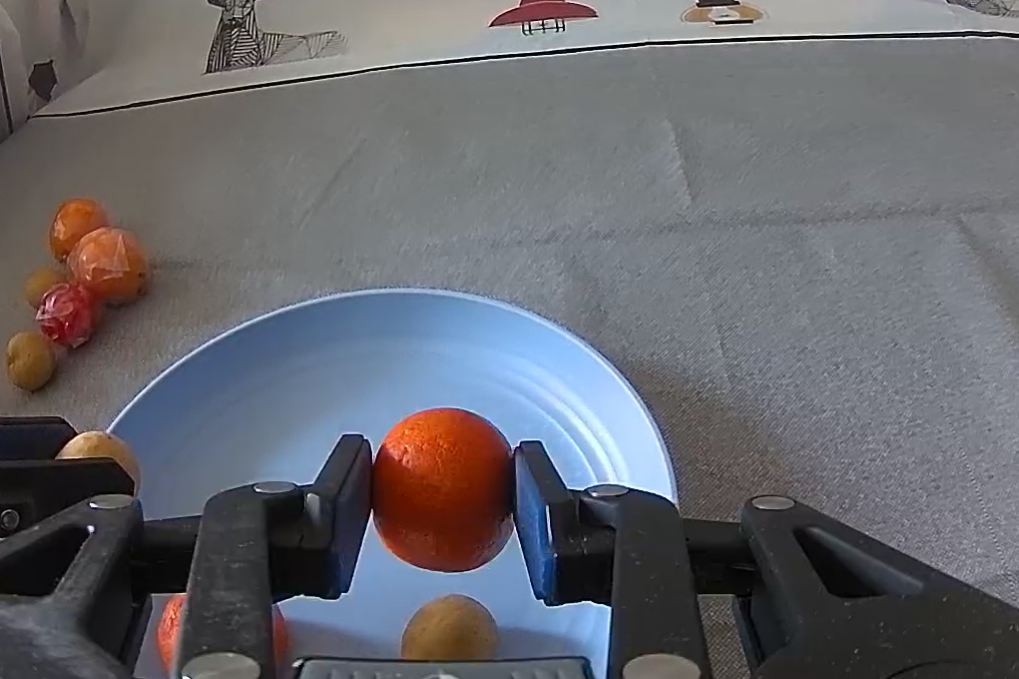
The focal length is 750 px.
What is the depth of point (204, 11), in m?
0.602
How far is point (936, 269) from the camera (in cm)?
27.8
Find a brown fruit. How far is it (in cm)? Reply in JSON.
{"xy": [452, 626], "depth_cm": 18.0}
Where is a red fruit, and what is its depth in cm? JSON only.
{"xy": [70, 316], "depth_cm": 32.1}
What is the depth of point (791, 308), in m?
0.280
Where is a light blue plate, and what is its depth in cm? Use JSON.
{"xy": [258, 405], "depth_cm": 27.5}
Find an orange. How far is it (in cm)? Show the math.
Position in the image: (441, 473)
Opposite edges: (442, 408), (442, 570)
Apparent span = 570 − 408 = 162 px
Physical span ≈ 3.2 cm
Distance from the camera = focal length × physical span ÷ apparent span = 750 × 3.2 ÷ 162 = 14.8 cm
